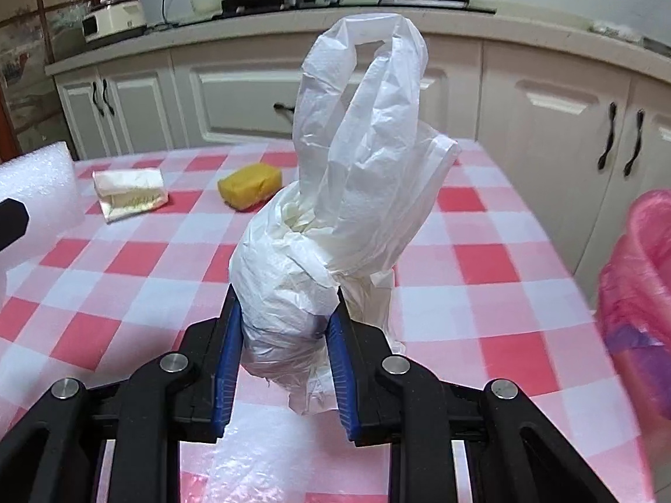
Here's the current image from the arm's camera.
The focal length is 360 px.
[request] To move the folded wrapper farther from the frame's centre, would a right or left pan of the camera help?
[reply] Right.
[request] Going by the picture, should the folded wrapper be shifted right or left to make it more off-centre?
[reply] Left.
